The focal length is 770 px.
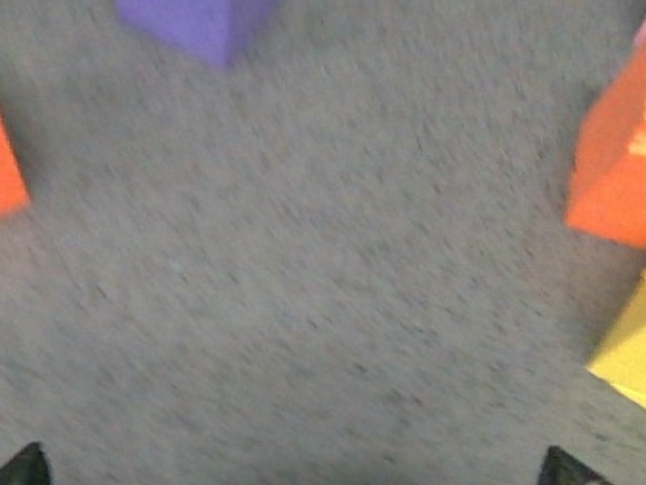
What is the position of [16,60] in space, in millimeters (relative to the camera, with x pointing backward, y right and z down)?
(-340, -138, -83)

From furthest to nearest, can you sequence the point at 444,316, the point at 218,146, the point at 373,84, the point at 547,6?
the point at 547,6 > the point at 373,84 > the point at 218,146 > the point at 444,316

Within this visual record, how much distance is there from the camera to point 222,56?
0.35m

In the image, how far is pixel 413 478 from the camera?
27.4 centimetres

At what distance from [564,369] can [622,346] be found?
0.079ft

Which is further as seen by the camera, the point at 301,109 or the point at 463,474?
the point at 301,109

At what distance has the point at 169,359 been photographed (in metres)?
0.28

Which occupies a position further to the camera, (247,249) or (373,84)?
(373,84)

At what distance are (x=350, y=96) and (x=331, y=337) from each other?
124 mm

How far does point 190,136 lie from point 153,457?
145 mm

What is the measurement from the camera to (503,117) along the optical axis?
0.38m

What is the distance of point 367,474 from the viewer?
272mm

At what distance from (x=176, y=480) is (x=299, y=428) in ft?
0.16

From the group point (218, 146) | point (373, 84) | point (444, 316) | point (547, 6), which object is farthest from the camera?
point (547, 6)

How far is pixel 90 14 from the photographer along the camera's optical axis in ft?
1.19

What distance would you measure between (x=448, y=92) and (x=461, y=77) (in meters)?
0.01

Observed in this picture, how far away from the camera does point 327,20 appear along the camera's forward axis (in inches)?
15.34

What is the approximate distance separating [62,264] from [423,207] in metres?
0.15

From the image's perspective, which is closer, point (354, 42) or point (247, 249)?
point (247, 249)

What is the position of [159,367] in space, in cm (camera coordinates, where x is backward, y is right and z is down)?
(-27.9, -6.1, 4.7)

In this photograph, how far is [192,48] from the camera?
35.9cm

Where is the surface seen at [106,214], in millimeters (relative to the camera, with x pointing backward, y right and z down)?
(-309, -89, -12)

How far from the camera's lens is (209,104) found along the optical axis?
349 millimetres
